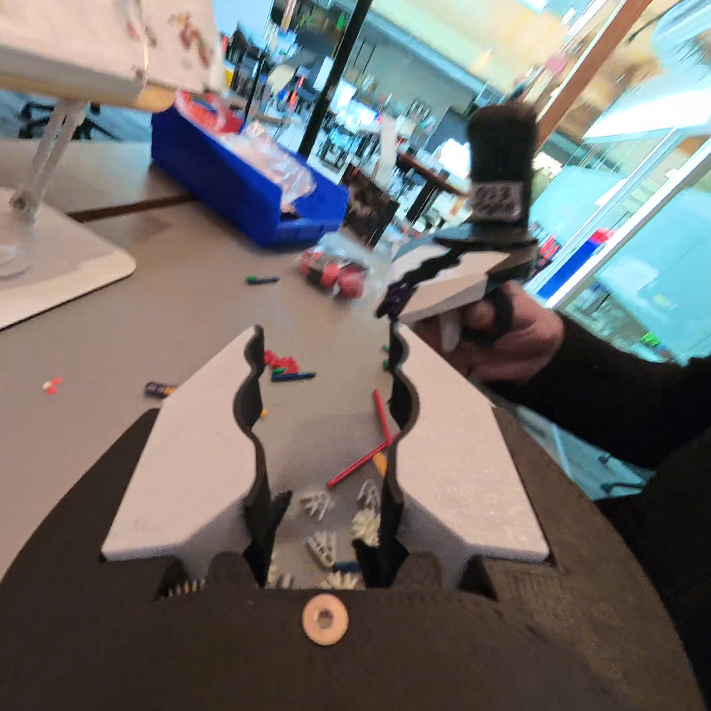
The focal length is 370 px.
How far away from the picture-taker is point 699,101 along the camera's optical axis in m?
3.649

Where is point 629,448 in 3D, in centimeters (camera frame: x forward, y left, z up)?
(39.2, -27.5, -9.6)

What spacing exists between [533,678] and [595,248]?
5156 millimetres

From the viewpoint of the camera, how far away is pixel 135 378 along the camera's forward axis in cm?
28.5

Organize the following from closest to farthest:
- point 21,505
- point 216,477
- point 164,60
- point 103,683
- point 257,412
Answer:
point 103,683 < point 216,477 < point 257,412 < point 21,505 < point 164,60

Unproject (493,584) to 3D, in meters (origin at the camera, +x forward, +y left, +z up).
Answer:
(0.057, -0.021, -0.035)

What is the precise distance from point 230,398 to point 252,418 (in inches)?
0.53

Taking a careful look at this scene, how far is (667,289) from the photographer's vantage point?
3395mm

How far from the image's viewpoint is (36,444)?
21.4 centimetres

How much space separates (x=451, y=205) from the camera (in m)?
4.480

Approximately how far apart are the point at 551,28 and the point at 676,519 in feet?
20.398

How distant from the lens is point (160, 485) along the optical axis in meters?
0.068

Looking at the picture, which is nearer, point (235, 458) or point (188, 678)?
point (188, 678)

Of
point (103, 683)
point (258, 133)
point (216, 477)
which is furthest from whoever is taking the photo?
point (258, 133)

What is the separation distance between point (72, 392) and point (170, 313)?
0.434 feet

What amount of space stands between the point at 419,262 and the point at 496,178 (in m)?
0.096

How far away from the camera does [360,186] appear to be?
1.958 m

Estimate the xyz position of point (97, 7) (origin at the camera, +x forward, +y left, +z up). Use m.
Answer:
(0.270, 0.197, 0.263)

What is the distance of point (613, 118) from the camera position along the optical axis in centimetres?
493.9

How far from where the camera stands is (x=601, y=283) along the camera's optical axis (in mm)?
4013

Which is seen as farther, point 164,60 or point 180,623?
point 164,60

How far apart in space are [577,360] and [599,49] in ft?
13.644
